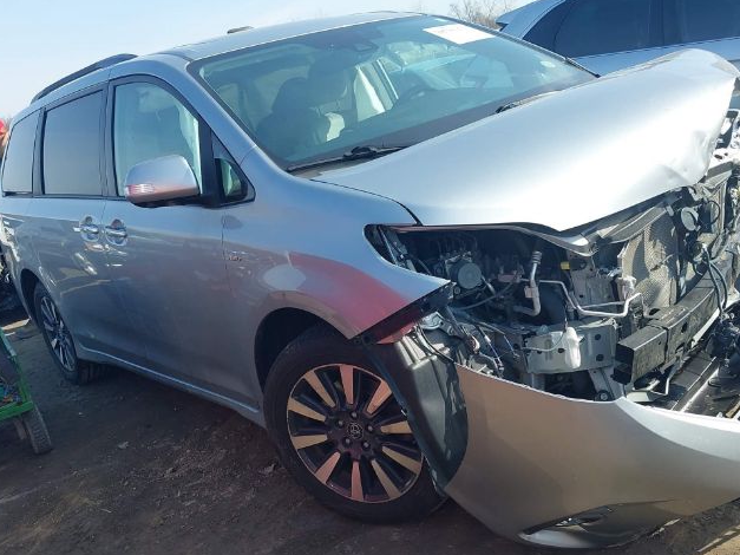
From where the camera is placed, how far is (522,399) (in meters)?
2.39

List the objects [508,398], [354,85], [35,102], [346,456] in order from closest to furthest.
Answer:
[508,398] → [346,456] → [354,85] → [35,102]

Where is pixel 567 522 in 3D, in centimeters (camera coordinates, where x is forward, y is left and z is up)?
(255, -61, -76)

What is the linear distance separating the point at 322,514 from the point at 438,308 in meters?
1.31

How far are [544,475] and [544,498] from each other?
3.7 inches

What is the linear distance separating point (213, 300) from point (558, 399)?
1645 millimetres

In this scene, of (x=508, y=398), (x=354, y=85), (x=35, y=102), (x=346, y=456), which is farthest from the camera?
(x=35, y=102)

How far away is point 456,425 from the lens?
255 cm

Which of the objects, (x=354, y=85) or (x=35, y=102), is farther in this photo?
(x=35, y=102)

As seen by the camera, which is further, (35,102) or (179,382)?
(35,102)

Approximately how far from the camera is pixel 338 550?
122 inches

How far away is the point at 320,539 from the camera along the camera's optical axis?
3.20 metres

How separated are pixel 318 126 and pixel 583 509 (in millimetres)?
1830

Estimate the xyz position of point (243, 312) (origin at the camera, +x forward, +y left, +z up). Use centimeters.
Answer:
(327, 50, -14)

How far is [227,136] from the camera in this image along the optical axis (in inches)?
131

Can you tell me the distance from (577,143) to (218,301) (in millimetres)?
1573

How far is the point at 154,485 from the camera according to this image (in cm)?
400

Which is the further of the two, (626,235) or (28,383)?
(28,383)

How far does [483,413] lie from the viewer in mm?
2495

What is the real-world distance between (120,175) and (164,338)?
854mm

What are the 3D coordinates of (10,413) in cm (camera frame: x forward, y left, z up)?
(450, 198, -75)

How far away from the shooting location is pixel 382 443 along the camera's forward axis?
9.64 feet

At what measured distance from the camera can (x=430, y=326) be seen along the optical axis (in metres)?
2.55
